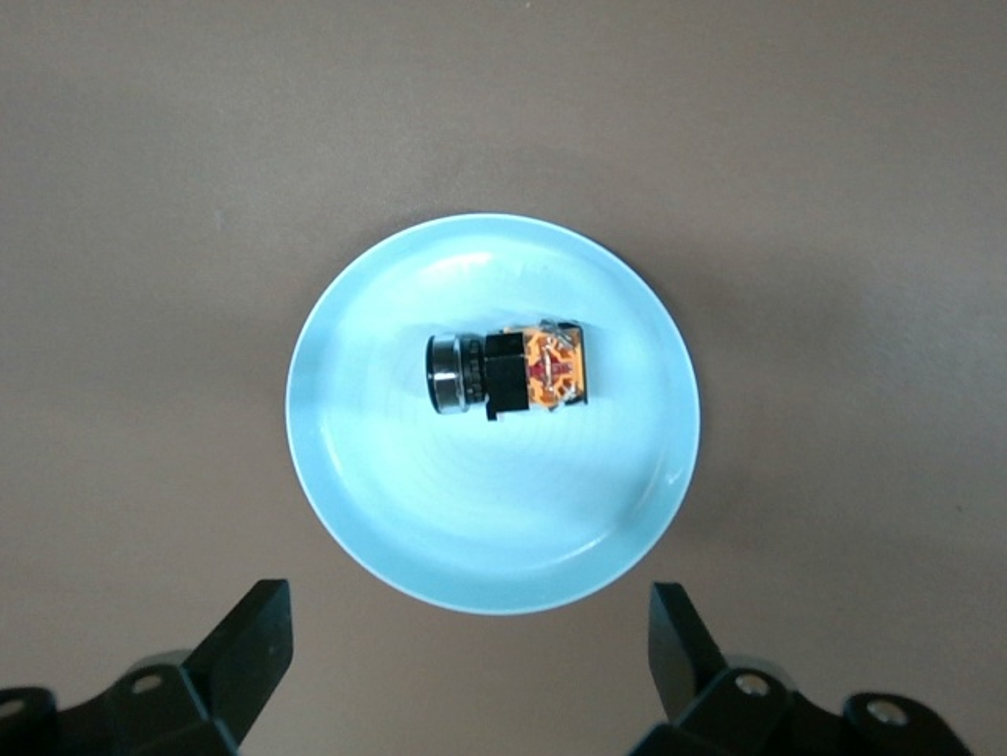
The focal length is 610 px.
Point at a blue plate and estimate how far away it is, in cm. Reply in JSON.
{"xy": [520, 512], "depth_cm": 29.5}
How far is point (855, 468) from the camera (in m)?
0.279
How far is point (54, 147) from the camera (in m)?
0.279
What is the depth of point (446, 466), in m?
0.293
